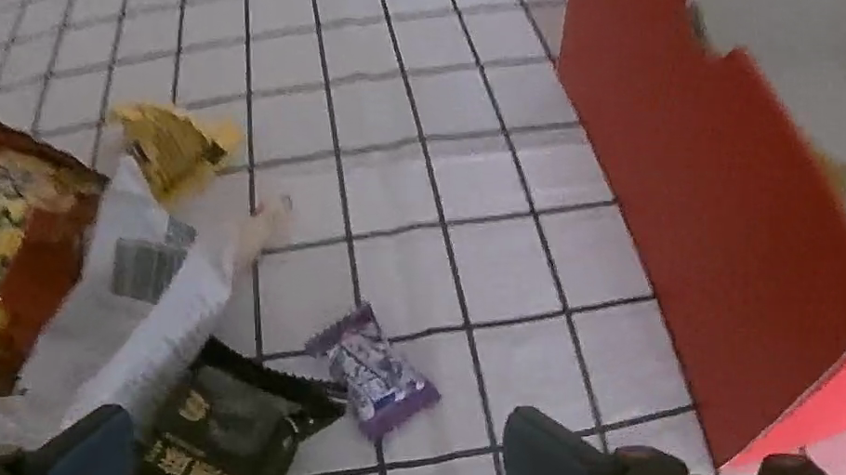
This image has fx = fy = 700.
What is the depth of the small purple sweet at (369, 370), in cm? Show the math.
True size ≈ 4.3 cm
Edge pixels: (335, 324), (407, 421)
Size in the image = √((407 − 335)² + (421 − 324)²) = 121 px
Depth = focal length × true size / size in the image = 700 × 4.3 / 121 = 24.9 cm
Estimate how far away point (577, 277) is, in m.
0.252
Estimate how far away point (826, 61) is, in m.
0.306
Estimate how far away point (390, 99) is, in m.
0.318
